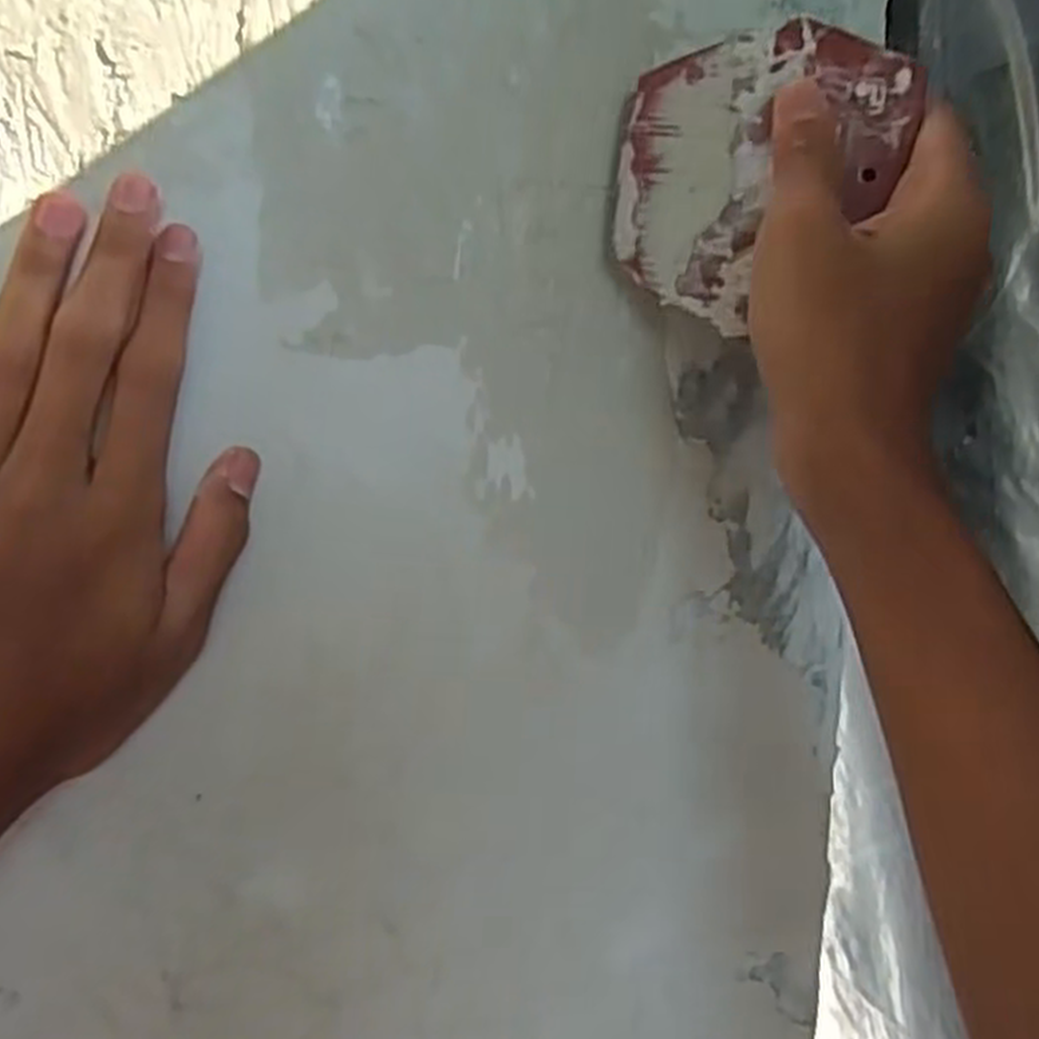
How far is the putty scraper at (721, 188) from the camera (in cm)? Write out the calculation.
Endpoints: (743, 32), (743, 337)
Physical size ~ 9.9 cm
Size in pixels = 337 - 32 = 305 px
Focal length ~ 1040 px
Distance = focal length * physical size / size in pixels = 1040 * 9.9 / 305 = 33.8 cm
